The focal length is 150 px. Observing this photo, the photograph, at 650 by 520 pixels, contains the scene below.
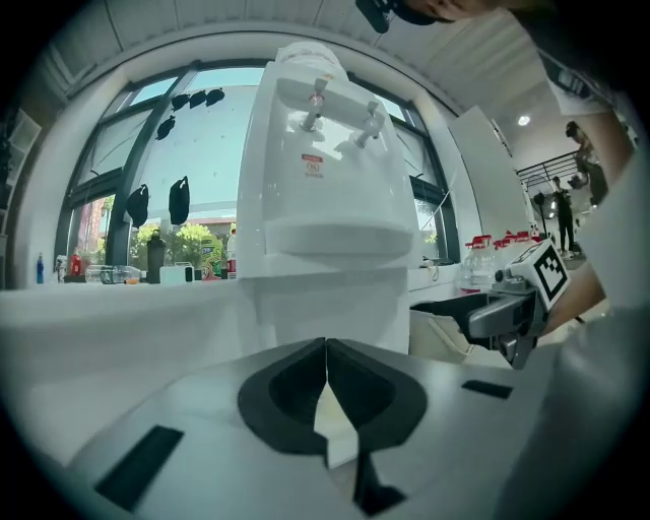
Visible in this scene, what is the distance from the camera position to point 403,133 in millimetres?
1181

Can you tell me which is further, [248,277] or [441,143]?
[441,143]

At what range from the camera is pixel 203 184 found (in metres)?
0.704

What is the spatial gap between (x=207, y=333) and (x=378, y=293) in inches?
9.87

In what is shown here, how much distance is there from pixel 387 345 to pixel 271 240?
28.9cm

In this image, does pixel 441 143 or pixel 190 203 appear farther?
pixel 441 143

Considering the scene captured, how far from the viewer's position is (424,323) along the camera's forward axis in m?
0.473

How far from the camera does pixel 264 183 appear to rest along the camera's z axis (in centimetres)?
16.4

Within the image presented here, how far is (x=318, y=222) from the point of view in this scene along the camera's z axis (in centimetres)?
14.8

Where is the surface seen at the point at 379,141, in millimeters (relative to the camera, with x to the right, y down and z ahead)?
(119, -252, 262)

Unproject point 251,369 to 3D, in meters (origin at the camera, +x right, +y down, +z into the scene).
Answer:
(-0.036, 0.055, 0.064)

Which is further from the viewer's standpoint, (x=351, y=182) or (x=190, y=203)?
(x=190, y=203)

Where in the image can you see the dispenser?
(325, 203)

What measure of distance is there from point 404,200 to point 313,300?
9.74 inches

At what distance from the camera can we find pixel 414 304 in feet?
1.988

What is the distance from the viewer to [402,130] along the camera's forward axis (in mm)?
1181

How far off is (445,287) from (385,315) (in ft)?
2.361

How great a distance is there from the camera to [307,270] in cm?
16.2
